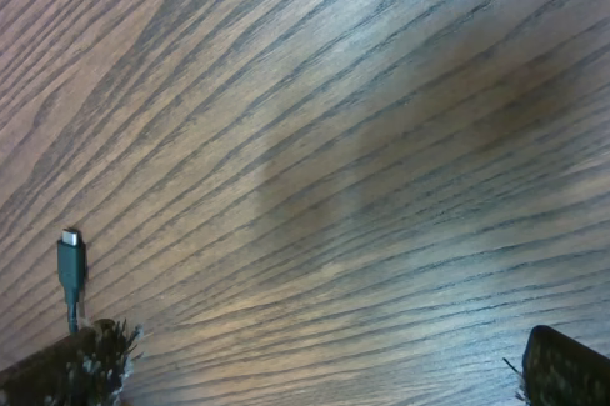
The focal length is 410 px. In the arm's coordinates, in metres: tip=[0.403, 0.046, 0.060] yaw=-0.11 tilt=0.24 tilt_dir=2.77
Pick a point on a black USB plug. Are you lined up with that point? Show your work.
Black USB plug: pixel (71, 254)
Going straight down, the gripper lands at: (371, 226)
Gap right in the image ≈ -0.150 m
Gap up in the image ≈ -0.033 m
Image right, in the arm's axes = (cos(yaw), sin(yaw)) = (cos(-0.11), sin(-0.11)) = (0.994, -0.110)
Image up, in the arm's axes = (-sin(yaw), cos(yaw)) = (0.110, 0.994)
Move = gap right × image right + gap up × image up = -0.150 × (0.994, -0.110) + (-0.033) × (0.110, 0.994) = (-0.153, -0.016) m
Target = tip + move = (0.403, 0.046) + (-0.153, -0.016) = (0.250, 0.030) m
Length of the move = √((-0.153)² + (-0.016)²) = 0.154 m
Lined up (within 0.02 m)? 0.154 ≥ 0.02, so no
